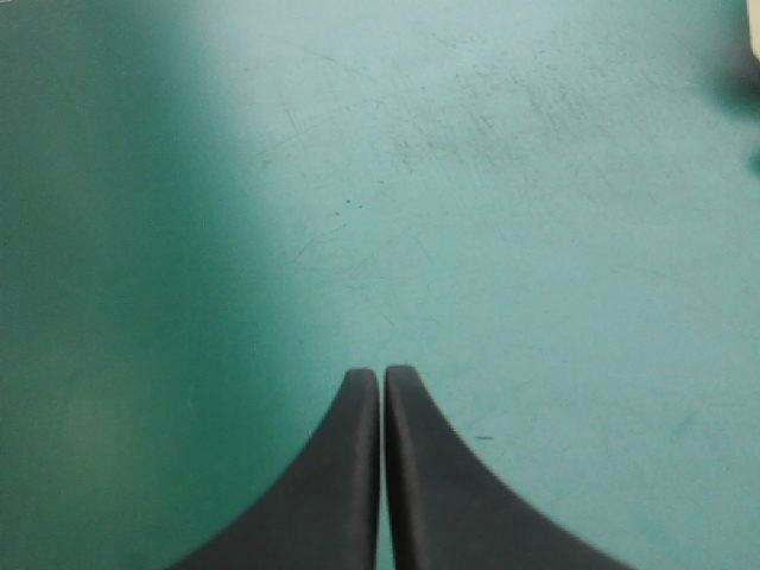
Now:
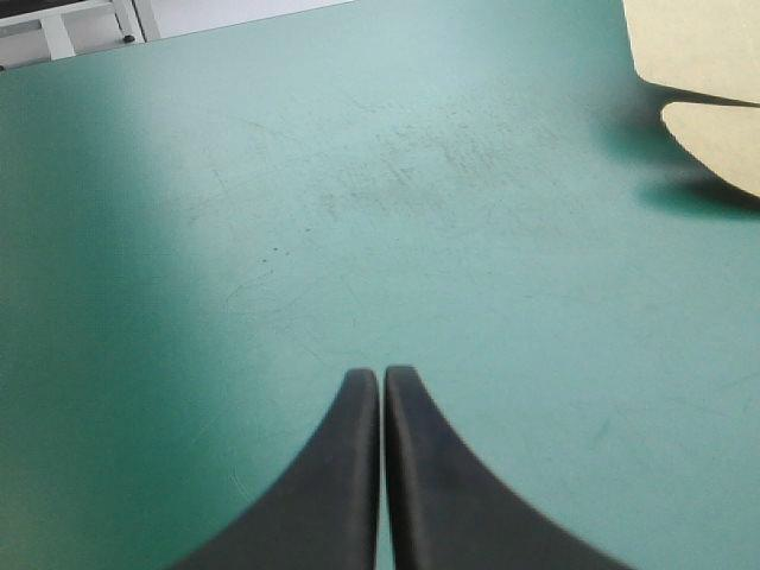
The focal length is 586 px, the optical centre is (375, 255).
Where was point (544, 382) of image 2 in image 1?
[625, 366]
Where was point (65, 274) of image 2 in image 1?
[144, 216]
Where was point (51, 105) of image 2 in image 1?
[122, 28]
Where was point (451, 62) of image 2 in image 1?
out of view
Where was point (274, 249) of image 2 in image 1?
[347, 202]
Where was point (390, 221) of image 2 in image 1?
[468, 176]
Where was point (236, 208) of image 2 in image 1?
[309, 153]
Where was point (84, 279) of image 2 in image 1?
[162, 222]
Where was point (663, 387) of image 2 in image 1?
[754, 381]
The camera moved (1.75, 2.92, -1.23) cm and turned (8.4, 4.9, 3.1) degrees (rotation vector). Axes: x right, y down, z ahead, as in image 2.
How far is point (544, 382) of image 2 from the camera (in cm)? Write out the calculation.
Match in image 1: (625, 366)
Lens distortion: small
With the camera's turn undone = (625, 366) rotated by (-8.4, -4.9, -3.1) degrees = (584, 440)
Shift in y = 440 - 382 = 58 px
Pixels from centre = 440 - 255 = 185 px
Depth = (focal length * move down - pixels from centre * move ahead) / shift = (586 * 2.92 - 185 * (-1.23)) / 58 = (1711.12 - (-227.55)) / 58 = 1938.67 / 58 = 33.4 cm
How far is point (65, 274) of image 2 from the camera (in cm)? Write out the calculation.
Match in image 1: (144, 216)
Lens distortion: small
With the camera's turn undone = (144, 216) rotated by (-8.4, -4.9, -3.1) degrees = (84, 317)
Shift in y = 317 - 274 = 43 px
Pixels from centre = 317 - 255 = 62 px
Depth = (focal length * move down - pixels from centre * move ahead) / shift = (586 * 2.92 - 62 * (-1.23)) / 43 = (1711.12 - (-76.26)) / 43 = 1787.38 / 43 = 41.6 cm
